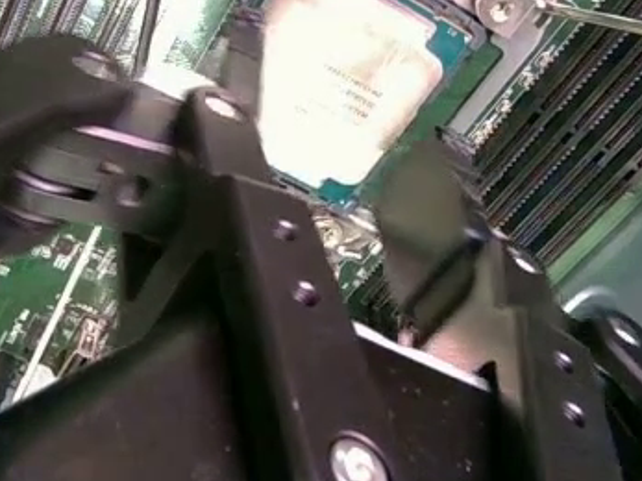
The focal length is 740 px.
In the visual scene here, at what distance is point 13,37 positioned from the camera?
0.156 meters

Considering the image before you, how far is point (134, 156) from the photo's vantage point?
0.103 metres

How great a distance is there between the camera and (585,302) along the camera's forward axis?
0.657 feet

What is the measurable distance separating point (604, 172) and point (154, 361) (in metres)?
0.146

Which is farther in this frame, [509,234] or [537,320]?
[509,234]

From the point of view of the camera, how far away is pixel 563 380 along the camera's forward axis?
9.5cm

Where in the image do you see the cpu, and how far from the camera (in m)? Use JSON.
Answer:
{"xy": [356, 69], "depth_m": 0.159}

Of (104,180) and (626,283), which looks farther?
(626,283)

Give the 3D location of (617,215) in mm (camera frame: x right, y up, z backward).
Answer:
(76, 7, -194)

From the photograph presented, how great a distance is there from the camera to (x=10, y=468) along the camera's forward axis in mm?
56

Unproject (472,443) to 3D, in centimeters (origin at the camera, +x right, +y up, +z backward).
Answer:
(1.7, -2.3, -8.6)

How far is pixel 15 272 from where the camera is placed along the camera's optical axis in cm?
20.3

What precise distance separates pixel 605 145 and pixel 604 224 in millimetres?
25

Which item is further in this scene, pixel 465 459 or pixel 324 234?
pixel 324 234

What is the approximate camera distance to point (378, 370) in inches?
3.46

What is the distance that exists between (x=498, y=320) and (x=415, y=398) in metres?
0.024

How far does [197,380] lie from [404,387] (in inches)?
1.07

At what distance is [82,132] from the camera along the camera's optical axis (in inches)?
3.85
